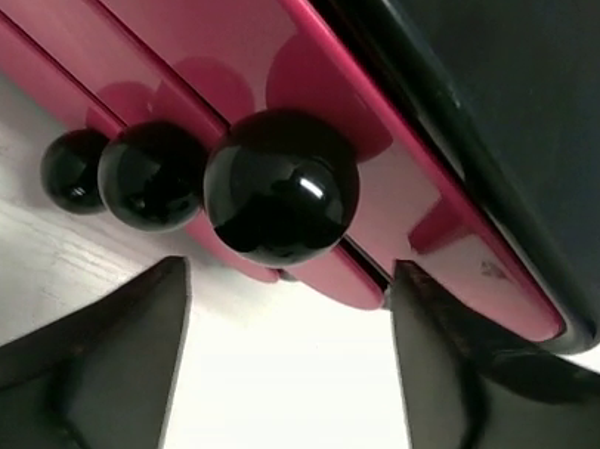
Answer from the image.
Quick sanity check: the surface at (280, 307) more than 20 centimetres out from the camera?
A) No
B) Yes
B

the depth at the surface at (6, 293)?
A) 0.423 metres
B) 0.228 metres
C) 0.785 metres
B

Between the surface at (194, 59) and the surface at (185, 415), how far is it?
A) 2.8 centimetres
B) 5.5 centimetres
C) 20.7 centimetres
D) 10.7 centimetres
C

